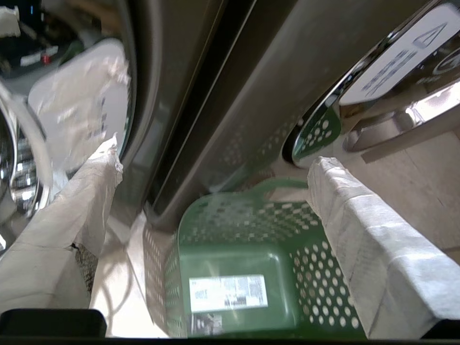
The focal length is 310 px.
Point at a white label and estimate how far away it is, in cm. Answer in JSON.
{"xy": [228, 293], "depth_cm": 74.6}
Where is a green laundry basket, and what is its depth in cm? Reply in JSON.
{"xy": [256, 284], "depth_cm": 76.1}
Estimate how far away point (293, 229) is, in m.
0.67
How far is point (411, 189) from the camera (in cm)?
104.3
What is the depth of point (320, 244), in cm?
63.8
